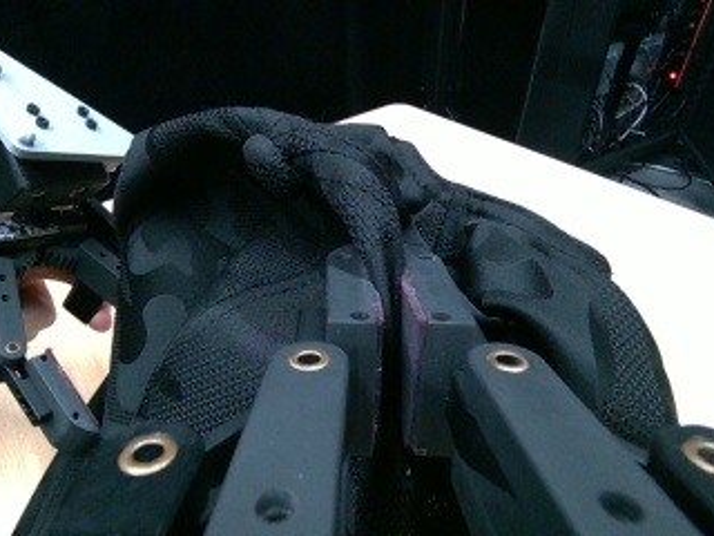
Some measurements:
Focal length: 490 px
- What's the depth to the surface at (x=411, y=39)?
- Roughly 1135 mm
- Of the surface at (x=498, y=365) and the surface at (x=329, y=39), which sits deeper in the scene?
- The surface at (x=329, y=39)
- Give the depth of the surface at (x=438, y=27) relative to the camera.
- Roughly 1023 mm
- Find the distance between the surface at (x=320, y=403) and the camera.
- Roughly 63 mm
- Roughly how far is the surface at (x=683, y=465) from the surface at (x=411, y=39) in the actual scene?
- Roughly 1219 mm
